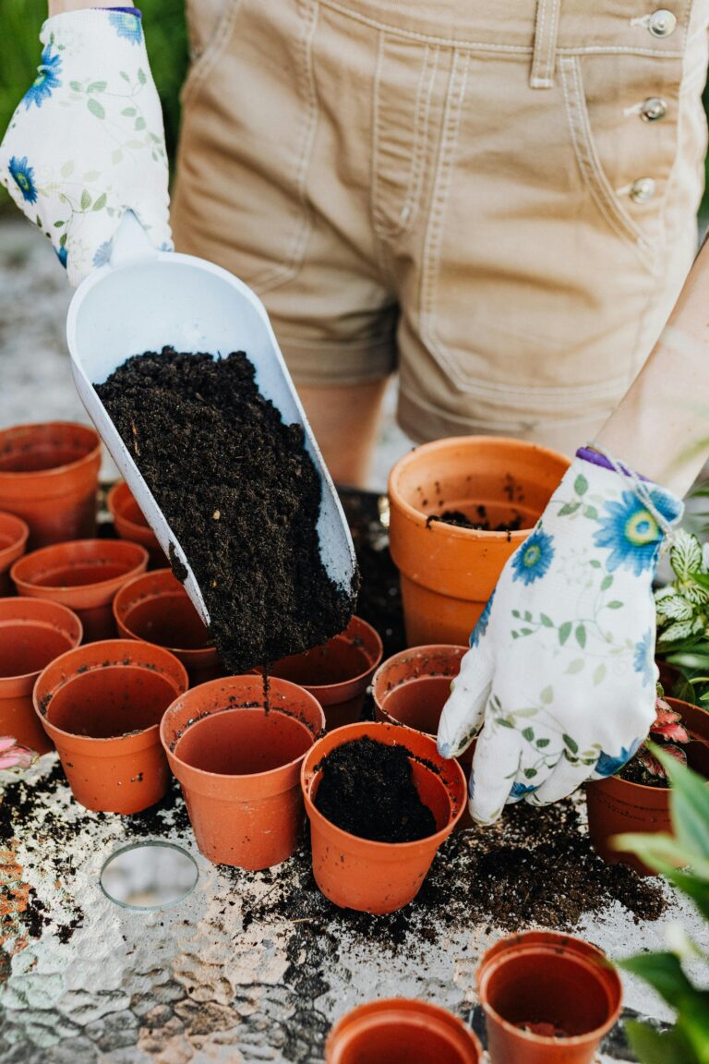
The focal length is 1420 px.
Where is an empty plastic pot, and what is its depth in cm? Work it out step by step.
Position in the image: (244, 765)
Opposite edges: (239, 676), (247, 867)
Span in the image = √((247 - 239)² + (867 - 676)²) = 191 px
Physical span ≈ 10.4 cm
Distance = focal length · physical span / span in the image = 1420 · 10.4 / 191 = 77.3 cm
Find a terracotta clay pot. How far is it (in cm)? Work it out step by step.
Position in the image: (450, 550)
Opposite edges: (408, 643), (504, 439)
Span in the image = √((504 - 408)² + (643 - 439)²) = 225 px
Physical span ≈ 13.6 cm
Distance = focal length · physical span / span in the image = 1420 · 13.6 / 225 = 85.8 cm
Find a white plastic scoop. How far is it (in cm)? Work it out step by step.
Position in the image: (185, 324)
Opposite edges: (112, 254), (344, 589)
Span in the image = √((344 - 112)² + (589 - 254)²) = 407 px
Physical span ≈ 23.1 cm
Distance = focal length · physical span / span in the image = 1420 · 23.1 / 407 = 80.6 cm
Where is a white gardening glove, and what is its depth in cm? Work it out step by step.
Position in the image: (562, 646)
Opposite edges: (489, 821), (626, 477)
Span in the image = √((626 - 489)² + (821 - 477)²) = 370 px
Physical span ≈ 17.8 cm
Distance = focal length · physical span / span in the image = 1420 · 17.8 / 370 = 68.3 cm
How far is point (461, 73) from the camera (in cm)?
80.6
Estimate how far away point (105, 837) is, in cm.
75.3
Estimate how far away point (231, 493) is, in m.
0.770
